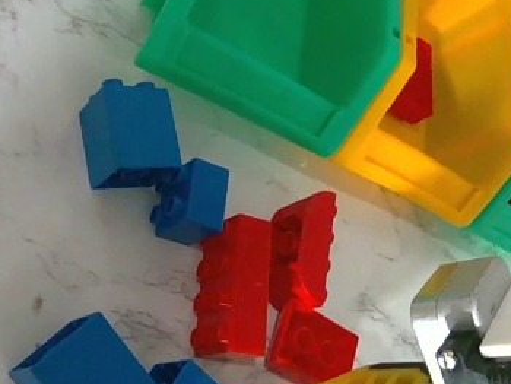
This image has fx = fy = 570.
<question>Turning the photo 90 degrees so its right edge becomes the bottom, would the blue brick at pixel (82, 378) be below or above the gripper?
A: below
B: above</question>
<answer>B</answer>
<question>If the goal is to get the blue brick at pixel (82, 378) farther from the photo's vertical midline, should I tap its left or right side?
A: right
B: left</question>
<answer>A</answer>
